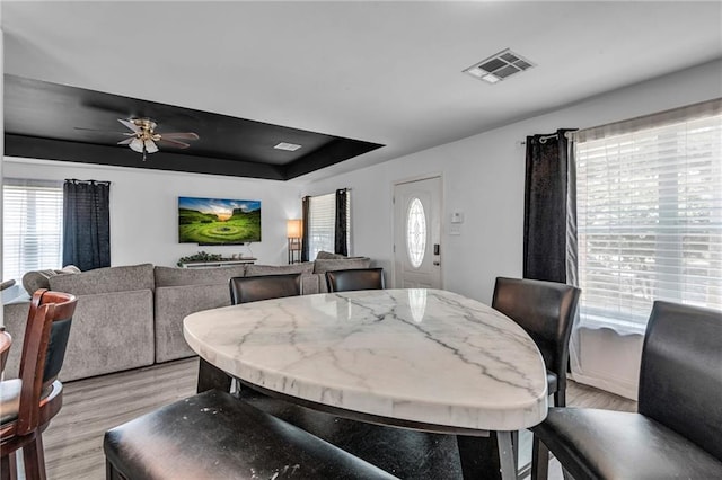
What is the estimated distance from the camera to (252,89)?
264 cm

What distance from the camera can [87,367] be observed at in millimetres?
2910

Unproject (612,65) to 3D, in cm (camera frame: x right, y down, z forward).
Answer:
(163, -113, 226)

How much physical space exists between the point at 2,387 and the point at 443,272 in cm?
370

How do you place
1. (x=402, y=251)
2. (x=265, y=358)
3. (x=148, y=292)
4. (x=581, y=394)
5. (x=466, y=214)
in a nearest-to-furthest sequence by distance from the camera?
(x=265, y=358) → (x=581, y=394) → (x=148, y=292) → (x=466, y=214) → (x=402, y=251)

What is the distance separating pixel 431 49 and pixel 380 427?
2.23 metres

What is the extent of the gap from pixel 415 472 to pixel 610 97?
2997mm

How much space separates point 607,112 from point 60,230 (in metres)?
7.07

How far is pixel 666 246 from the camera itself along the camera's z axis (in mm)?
2432

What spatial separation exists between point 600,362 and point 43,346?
3.50 meters

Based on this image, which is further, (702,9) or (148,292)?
(148,292)

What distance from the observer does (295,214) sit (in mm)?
7469

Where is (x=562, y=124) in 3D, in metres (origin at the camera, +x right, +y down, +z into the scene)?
(1.76, -1.01, 3.04)

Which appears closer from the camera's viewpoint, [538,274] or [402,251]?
[538,274]

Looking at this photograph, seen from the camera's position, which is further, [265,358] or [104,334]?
[104,334]

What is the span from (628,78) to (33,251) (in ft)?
24.1

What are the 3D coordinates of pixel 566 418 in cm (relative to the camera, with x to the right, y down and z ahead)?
(68, 59, 115)

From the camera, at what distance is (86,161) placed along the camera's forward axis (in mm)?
5027

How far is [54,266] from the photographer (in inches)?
207

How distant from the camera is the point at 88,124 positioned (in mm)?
4160

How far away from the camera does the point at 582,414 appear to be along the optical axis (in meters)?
1.19

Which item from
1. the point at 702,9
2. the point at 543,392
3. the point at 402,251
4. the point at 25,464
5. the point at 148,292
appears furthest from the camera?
the point at 402,251

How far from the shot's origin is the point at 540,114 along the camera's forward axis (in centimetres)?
316
